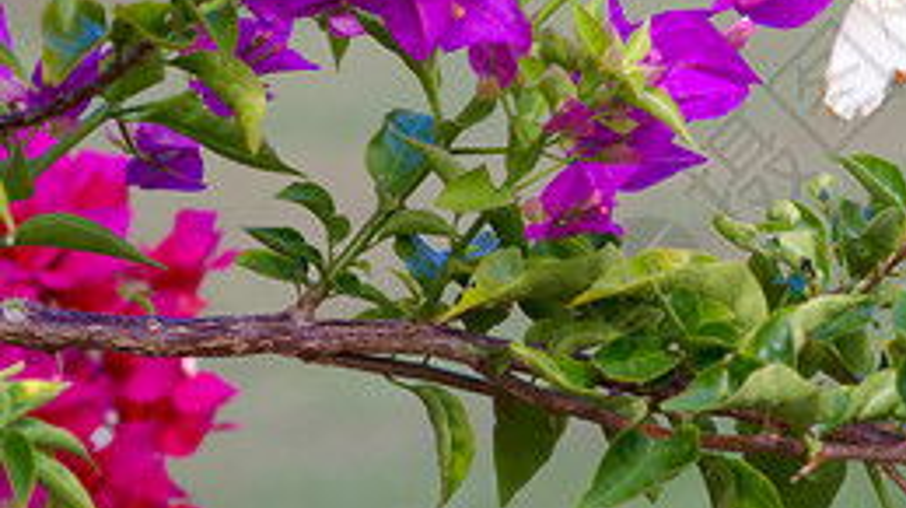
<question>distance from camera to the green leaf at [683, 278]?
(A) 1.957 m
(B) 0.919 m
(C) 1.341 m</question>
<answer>B</answer>
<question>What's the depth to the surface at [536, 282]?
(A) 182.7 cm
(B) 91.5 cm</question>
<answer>B</answer>
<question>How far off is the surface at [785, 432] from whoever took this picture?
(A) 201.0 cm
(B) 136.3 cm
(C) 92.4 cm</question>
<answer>C</answer>
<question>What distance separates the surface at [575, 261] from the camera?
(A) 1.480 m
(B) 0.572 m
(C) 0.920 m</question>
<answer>C</answer>
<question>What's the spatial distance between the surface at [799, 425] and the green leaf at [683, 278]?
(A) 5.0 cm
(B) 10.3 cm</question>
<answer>A</answer>
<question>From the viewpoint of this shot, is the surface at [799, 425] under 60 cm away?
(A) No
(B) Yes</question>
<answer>A</answer>
